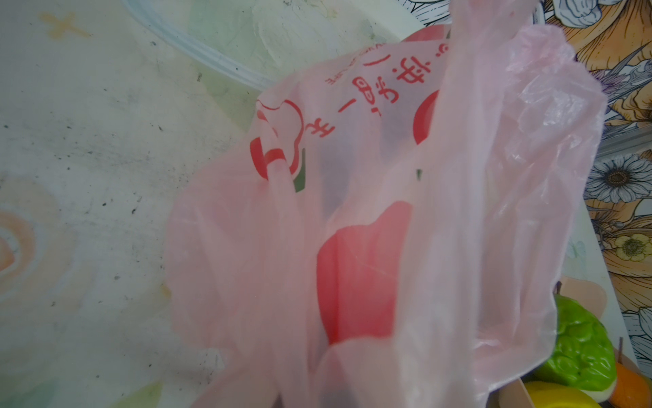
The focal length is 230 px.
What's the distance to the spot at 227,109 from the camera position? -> 18.7 centimetres or so.
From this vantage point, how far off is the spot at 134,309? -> The depth is 12.7 centimetres.
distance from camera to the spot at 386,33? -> It's roughly 34.5 centimetres from the lens.
